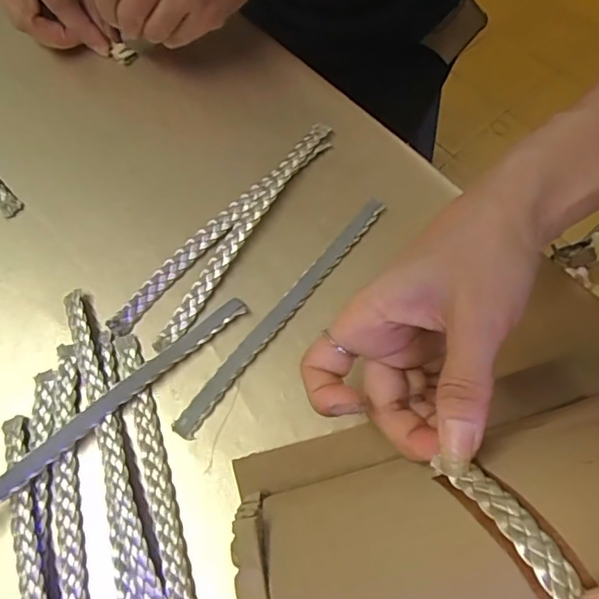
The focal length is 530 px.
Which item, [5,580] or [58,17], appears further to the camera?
[58,17]

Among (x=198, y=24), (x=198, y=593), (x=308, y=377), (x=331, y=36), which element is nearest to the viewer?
(x=308, y=377)

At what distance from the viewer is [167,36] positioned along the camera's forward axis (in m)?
0.36

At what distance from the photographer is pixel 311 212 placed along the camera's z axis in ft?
1.14

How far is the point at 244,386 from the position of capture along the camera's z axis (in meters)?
0.31

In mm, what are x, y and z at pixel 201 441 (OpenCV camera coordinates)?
(-55, 79, 298)

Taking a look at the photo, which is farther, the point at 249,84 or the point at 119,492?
the point at 249,84

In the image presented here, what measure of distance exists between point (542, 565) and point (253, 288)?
0.21 metres

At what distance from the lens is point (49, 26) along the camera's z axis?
380mm

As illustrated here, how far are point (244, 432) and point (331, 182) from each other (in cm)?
17.2

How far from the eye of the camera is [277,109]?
0.39 meters

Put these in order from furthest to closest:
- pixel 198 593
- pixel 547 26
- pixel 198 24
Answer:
pixel 547 26 > pixel 198 24 > pixel 198 593

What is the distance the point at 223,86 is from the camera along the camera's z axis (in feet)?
1.29

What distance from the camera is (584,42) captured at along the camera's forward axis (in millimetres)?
1457

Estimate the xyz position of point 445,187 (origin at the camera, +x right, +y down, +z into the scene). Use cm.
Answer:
(9.9, -7.7, 36.0)

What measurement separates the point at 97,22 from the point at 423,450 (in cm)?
36.7

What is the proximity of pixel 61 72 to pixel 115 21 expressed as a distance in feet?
0.23

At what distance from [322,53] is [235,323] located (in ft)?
1.19

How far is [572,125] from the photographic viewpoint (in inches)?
10.20

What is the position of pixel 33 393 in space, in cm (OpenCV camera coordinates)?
(-15.4, 5.4, 30.7)

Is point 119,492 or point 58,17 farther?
point 58,17

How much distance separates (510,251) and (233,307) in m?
0.17

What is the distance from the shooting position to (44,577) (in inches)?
10.55
